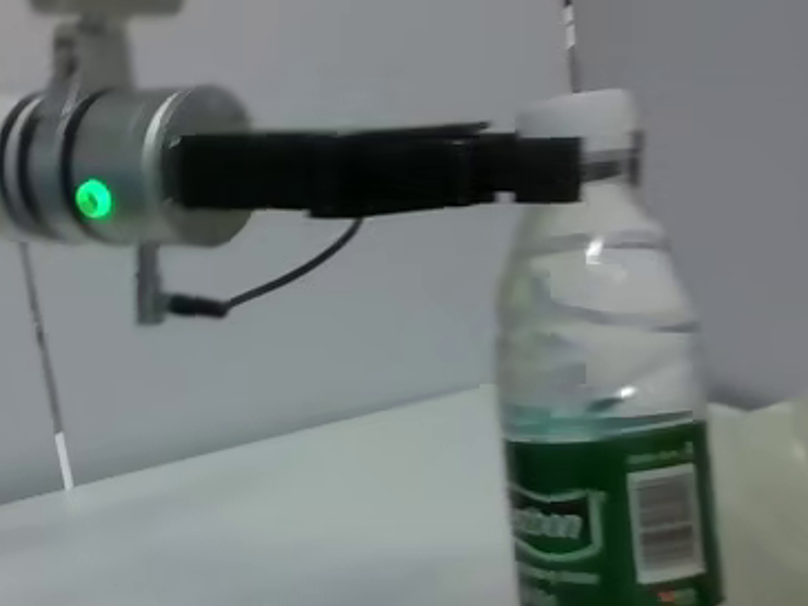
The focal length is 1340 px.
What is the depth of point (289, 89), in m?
0.910
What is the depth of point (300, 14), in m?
0.904
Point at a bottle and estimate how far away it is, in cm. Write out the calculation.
Location: (600, 360)
Edge pixels: (503, 415), (704, 396)
Apparent span = √((704 - 503)² + (415 - 396)²) = 202 px
Physical span ≈ 5.6 cm
Distance = focal length × physical span / apparent span = 1340 × 5.6 / 202 = 37.1 cm
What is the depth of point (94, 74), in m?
0.491
